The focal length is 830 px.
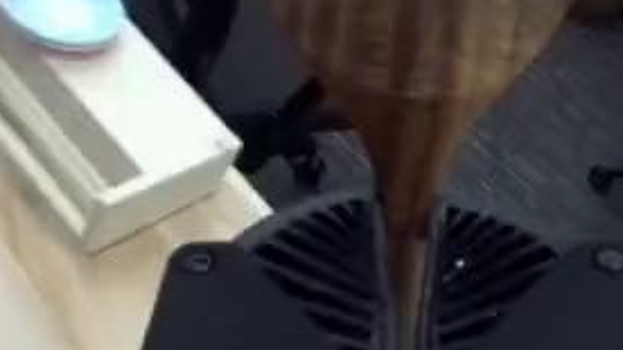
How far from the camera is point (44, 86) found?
540 mm

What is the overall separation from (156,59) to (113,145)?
8.6cm

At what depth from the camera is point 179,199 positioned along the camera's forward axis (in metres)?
0.560

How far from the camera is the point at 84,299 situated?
1.665 ft

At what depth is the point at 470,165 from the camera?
7.296ft

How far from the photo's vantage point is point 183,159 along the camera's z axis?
21.11 inches

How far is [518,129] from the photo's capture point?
7.963 ft

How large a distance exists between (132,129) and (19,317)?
128 millimetres

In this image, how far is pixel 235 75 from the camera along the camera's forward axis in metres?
1.145

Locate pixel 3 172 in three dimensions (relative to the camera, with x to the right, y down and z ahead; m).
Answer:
(-0.191, -0.002, 0.541)

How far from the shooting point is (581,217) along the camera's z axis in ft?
7.461

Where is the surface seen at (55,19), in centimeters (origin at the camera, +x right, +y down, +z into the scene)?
(-16.3, -10.1, 54.7)

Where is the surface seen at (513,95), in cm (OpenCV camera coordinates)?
(63.8, -24.9, 254.8)

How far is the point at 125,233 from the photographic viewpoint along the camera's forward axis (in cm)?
53.8
